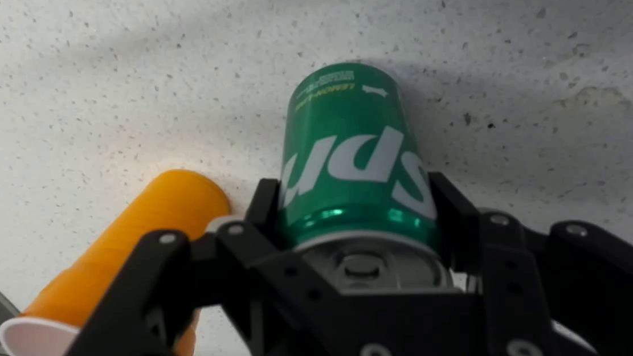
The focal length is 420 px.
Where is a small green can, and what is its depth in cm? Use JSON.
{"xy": [354, 133], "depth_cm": 15.0}
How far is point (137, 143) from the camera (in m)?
0.252
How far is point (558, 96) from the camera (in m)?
0.174
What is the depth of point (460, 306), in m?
0.092
